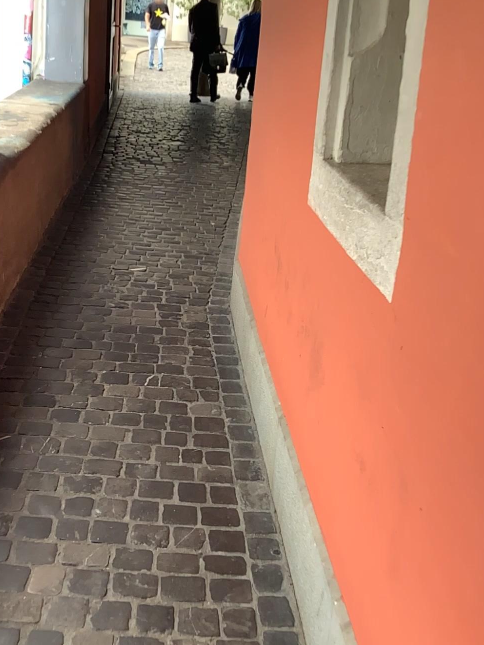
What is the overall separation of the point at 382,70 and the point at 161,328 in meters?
1.68

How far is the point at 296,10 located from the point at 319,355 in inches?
44.6

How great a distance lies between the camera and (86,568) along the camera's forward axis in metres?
1.92

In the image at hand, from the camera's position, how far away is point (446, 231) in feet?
3.77

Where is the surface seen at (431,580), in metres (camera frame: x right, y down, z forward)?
(0.26, 0.36, 1.14)

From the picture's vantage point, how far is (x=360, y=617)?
147 centimetres

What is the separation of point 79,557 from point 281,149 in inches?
64.9

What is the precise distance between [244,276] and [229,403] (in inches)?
25.7

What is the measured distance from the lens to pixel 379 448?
1.43m

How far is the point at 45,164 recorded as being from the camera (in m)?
4.15

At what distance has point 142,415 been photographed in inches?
103

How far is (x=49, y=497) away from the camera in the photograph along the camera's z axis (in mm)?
2159

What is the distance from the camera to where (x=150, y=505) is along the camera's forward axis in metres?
2.18

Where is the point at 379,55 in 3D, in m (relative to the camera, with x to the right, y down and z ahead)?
(0.32, -0.63, 1.90)

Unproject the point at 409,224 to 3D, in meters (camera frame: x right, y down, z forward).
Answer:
(0.28, -0.16, 1.33)

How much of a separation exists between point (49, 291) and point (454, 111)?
2.71 m

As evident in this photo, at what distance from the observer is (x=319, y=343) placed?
6.40 ft
